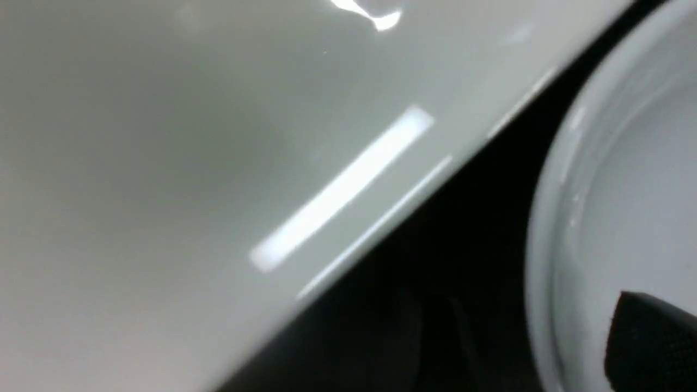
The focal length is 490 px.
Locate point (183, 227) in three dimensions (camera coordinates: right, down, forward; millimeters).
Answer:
(-37, 5, 103)

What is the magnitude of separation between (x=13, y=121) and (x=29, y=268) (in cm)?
2.8

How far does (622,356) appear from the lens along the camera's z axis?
10.4 cm

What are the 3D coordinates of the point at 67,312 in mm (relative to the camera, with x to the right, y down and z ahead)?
(-58, 21, 99)

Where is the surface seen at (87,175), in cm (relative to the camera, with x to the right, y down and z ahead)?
(-5.3, -0.6, 9.7)

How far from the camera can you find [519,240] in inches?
5.02

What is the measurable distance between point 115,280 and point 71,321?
1.1 centimetres

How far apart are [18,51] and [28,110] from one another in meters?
0.011

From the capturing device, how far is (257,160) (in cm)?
10.4

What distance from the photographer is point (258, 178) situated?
0.105 meters

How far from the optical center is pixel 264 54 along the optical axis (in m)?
0.099

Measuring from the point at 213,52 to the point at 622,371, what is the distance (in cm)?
10.5

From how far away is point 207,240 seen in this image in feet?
0.343

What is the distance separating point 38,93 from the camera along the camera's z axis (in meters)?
0.093

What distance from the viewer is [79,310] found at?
0.327ft

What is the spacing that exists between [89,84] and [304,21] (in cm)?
4.3

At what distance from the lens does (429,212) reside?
4.71 inches

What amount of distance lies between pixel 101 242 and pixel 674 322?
11.4cm
